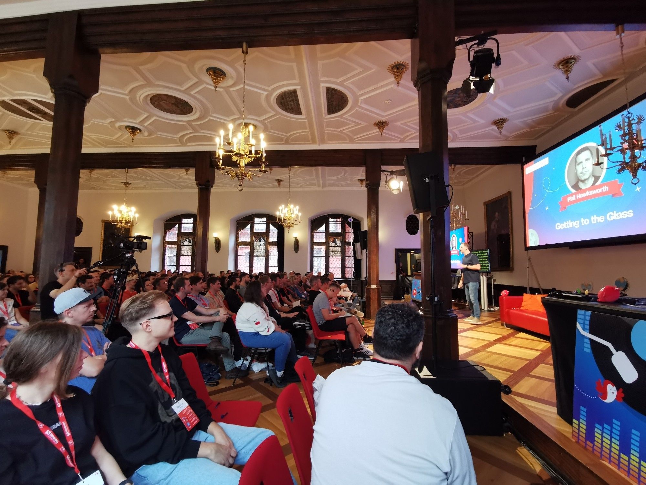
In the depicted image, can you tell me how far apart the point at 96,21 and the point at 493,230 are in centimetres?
971

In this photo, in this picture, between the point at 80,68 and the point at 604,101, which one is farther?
the point at 604,101

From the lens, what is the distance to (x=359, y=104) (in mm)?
5684

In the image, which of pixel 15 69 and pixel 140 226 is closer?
pixel 15 69

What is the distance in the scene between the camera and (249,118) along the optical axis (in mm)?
6398

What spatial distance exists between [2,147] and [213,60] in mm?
7888

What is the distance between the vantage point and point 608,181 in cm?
460

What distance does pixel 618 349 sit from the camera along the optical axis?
5.78 feet

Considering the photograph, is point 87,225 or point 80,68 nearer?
point 80,68

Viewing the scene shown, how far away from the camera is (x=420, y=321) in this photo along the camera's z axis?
1.20 meters

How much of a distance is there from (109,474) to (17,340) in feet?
1.92

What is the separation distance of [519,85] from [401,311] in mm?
5547

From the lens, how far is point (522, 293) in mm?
7863

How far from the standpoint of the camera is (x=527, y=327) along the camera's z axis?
547cm

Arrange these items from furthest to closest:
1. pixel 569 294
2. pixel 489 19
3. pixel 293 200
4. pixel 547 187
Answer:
pixel 293 200 > pixel 547 187 > pixel 489 19 > pixel 569 294

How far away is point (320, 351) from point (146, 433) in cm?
365

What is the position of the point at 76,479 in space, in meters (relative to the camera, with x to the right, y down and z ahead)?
(-0.83, 0.80, 1.05)

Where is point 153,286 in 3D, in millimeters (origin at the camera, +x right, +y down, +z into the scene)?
(-2602, 675, 4797)

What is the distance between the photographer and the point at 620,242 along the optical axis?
4402 mm

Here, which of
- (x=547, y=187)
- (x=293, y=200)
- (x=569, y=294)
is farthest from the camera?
(x=293, y=200)

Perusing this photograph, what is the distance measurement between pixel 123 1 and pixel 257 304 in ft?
12.1

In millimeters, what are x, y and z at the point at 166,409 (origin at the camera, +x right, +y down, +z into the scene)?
(-733, 781, 1463)

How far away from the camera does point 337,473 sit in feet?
2.92
